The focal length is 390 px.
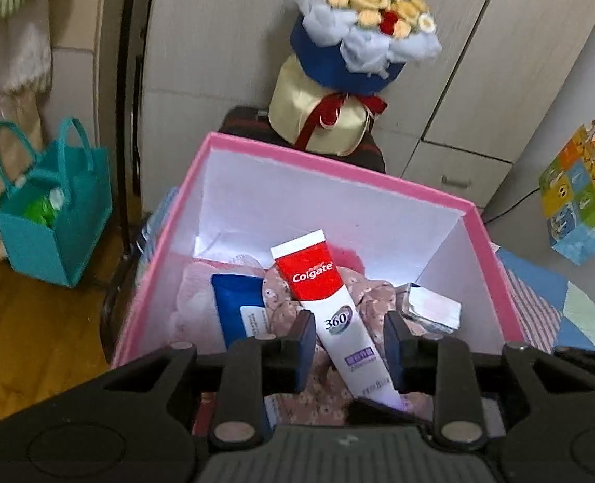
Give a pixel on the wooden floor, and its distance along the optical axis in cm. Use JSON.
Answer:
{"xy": [30, 340], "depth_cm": 81.7}

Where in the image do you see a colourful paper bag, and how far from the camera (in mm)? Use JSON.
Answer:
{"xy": [590, 205], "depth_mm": 610}

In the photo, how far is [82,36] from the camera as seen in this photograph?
76.3cm

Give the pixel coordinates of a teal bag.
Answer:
(51, 216)

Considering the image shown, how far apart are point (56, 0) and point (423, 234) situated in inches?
39.16

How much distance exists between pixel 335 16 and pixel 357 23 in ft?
0.120

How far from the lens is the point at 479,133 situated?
940mm

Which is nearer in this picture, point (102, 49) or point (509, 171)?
point (102, 49)

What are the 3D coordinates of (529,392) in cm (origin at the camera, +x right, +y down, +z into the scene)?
(4.8, 3.3, 6.6)

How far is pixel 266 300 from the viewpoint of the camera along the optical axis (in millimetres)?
209

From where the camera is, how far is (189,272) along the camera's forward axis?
0.258 metres

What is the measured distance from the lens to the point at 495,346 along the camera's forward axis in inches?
8.39

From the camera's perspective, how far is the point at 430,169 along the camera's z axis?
3.355 ft

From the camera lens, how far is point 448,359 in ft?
0.280

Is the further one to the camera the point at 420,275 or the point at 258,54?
the point at 258,54

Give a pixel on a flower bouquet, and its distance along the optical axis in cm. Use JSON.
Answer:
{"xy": [356, 44], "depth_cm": 49.2}

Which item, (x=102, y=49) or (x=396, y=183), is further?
(x=102, y=49)

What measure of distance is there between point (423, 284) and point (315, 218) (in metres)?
0.113

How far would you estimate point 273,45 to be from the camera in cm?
74.8

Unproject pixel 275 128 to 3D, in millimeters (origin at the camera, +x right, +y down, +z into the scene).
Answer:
(-44, -215, 719)

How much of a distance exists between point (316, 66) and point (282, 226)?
0.370m
